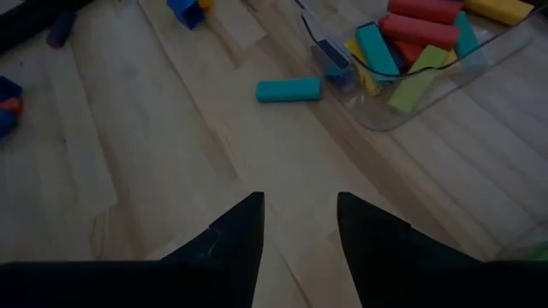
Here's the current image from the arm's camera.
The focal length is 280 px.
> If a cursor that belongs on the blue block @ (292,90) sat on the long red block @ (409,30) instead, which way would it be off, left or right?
Right.
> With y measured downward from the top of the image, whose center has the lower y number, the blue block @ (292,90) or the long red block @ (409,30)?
The long red block.
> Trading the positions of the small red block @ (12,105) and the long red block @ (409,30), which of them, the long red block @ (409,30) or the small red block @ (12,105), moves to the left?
The long red block.
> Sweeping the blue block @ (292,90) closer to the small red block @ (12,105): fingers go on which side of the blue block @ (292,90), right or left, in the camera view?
Right.
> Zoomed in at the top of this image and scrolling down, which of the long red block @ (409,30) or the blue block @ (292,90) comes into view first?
The long red block.
